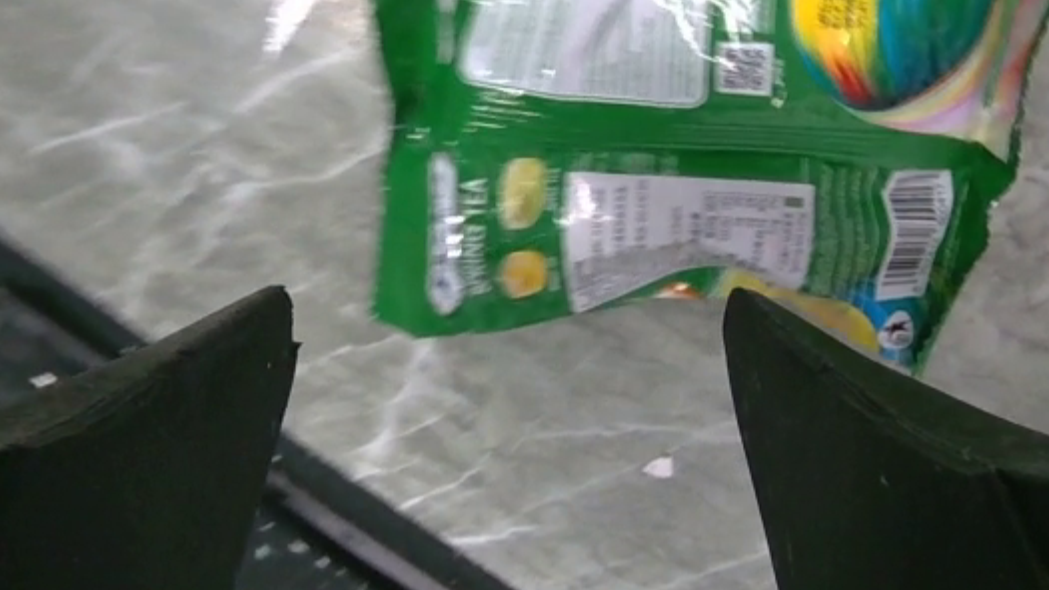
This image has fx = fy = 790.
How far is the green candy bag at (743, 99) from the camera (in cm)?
18.9
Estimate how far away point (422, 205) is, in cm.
20.6
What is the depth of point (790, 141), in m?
0.186
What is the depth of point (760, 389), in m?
0.125
